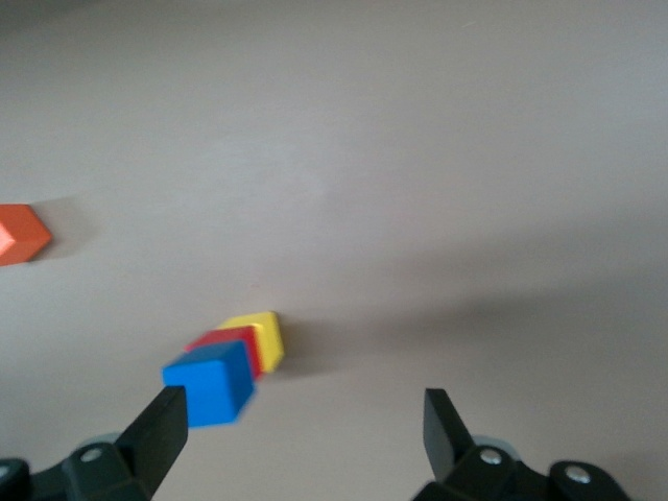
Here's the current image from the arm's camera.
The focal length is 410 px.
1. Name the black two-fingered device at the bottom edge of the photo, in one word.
Gripper
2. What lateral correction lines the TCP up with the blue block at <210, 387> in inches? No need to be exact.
3 to the left
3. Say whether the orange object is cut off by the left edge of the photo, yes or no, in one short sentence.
Yes, the orange object is cut off by the left edge.
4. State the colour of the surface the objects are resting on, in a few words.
Plain grey
